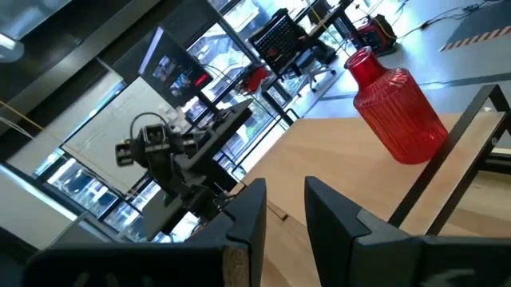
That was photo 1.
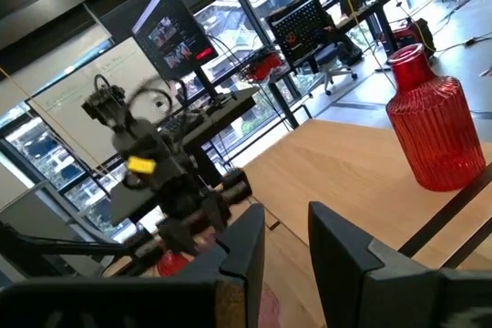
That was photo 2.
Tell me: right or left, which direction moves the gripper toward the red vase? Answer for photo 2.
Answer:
right
